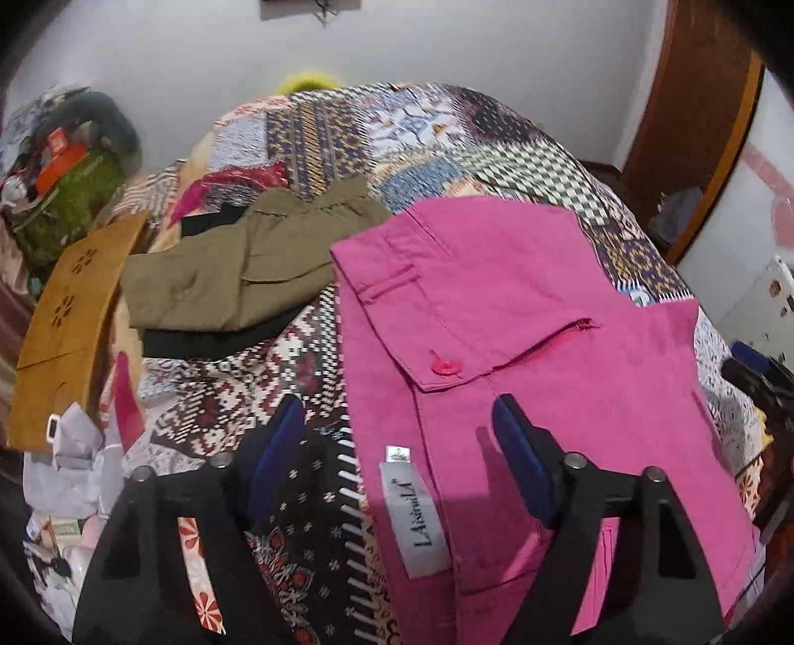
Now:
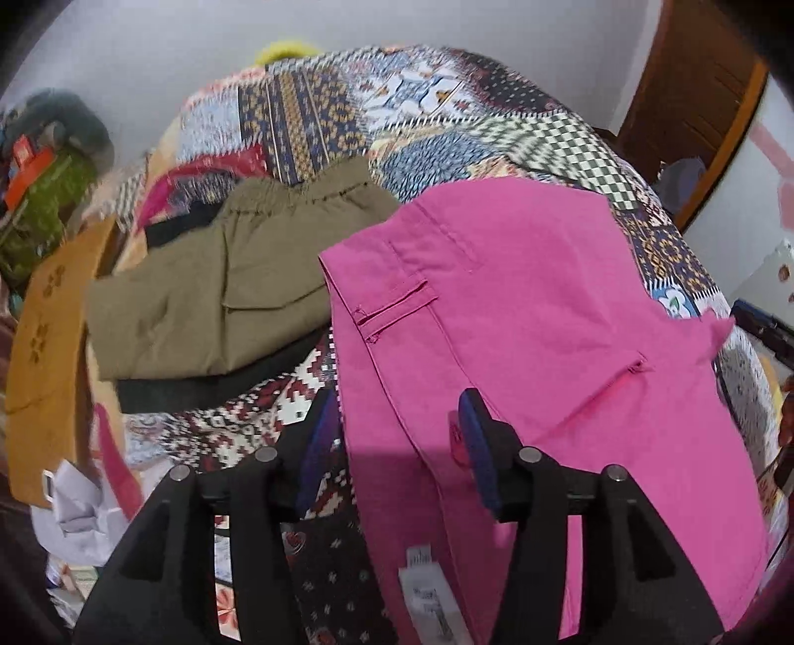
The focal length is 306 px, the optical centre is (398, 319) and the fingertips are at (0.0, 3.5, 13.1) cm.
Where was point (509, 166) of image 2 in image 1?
[476, 182]
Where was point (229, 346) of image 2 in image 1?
[243, 309]
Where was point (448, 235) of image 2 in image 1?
[431, 234]
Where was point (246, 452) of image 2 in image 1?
[243, 397]
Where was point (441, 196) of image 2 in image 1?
[428, 208]
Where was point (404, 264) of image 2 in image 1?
[396, 253]
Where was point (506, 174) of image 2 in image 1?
[475, 190]
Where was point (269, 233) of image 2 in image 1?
[284, 230]
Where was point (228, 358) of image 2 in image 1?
[241, 319]
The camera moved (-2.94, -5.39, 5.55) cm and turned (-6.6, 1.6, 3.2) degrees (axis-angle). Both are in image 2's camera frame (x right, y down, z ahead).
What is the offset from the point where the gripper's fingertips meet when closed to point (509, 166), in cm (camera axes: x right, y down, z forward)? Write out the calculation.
Same point in image 1: (476, 182)
Lens distortion: too large to triangulate
Estimated depth ≈ 23.0 cm
Right of the camera ≈ 9.7 cm
Down from the camera ≈ -13.4 cm
From the fingertips = (right, down, depth) - fingertips = (9.7, -13.4, 23.0) - (0.0, 3.5, 13.1) = (9.7, -16.9, 9.9) cm
Between the fingers? no
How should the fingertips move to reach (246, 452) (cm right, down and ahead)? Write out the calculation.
Same point in image 1: (243, 397)
Lens distortion: too large to triangulate
Estimated depth ≈ 20.8 cm
Right of the camera ≈ -12.3 cm
Down from the camera ≈ 10.7 cm
From the fingertips = (right, down, depth) - fingertips = (-12.3, 10.7, 20.8) - (0.0, 3.5, 13.1) = (-12.3, 7.2, 7.7) cm
Between the fingers? no
